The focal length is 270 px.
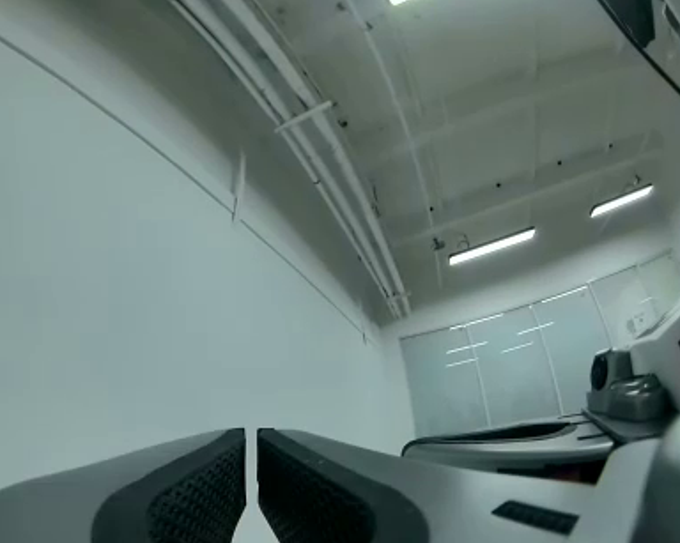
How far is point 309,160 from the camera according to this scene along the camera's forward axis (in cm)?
167.7

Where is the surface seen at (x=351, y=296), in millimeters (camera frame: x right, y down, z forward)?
(131, 270, 3008)

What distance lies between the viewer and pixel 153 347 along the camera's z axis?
604mm

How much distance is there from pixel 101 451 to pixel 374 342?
3362mm

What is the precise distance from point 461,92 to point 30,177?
3.14m

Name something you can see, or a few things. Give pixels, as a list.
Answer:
- glass partition (516, 367)

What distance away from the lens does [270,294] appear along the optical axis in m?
1.34

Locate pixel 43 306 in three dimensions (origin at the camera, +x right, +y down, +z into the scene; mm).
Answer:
(-627, 61, 341)

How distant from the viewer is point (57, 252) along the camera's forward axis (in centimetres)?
40.5

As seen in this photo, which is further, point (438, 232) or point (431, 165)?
point (438, 232)

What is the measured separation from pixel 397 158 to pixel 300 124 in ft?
5.61

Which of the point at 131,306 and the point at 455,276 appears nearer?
the point at 131,306

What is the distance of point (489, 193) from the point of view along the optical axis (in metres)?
3.67

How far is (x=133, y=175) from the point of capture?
0.70 meters

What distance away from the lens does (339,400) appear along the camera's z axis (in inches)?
72.92

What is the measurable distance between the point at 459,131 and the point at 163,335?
10.628 feet

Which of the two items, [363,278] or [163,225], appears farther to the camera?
[363,278]

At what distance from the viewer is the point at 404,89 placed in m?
2.29
